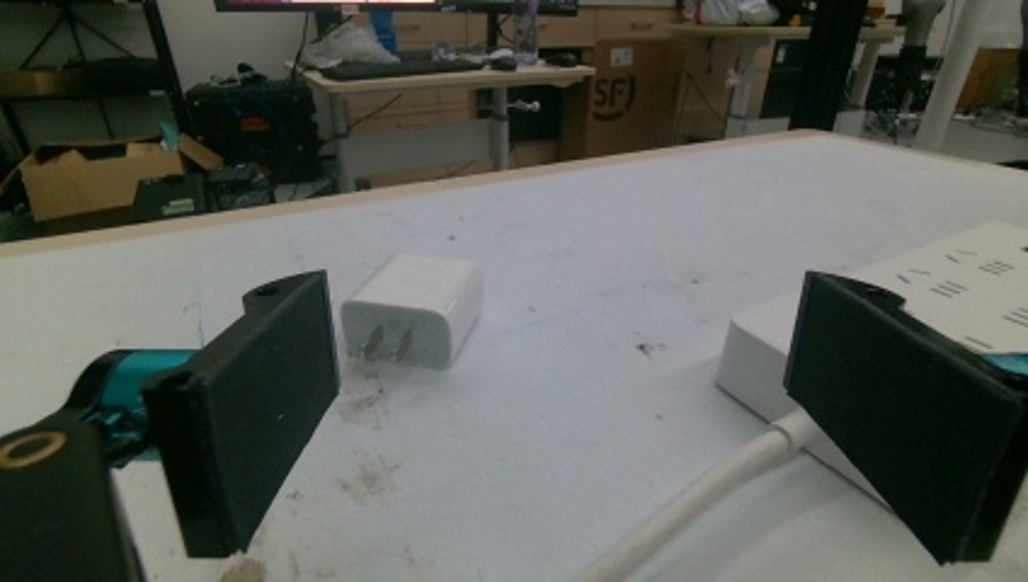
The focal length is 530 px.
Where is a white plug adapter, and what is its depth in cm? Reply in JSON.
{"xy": [408, 316], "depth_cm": 20.6}
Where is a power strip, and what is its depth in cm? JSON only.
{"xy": [958, 280], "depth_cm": 22.6}
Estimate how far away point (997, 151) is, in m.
2.653
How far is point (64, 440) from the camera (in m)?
0.058
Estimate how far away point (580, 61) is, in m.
2.526
